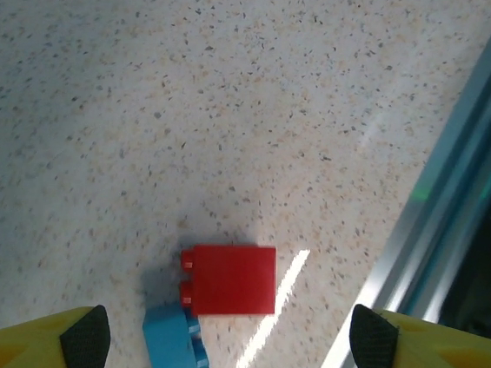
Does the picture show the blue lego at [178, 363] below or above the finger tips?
Below

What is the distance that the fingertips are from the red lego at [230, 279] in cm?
Around 6.0 cm

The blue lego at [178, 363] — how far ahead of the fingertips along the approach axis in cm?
Around 3.0 cm

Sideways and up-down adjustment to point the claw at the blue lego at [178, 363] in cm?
Left 2.2 cm; down 5.6 cm

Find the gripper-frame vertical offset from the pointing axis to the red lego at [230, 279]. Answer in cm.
Down 2.8 cm

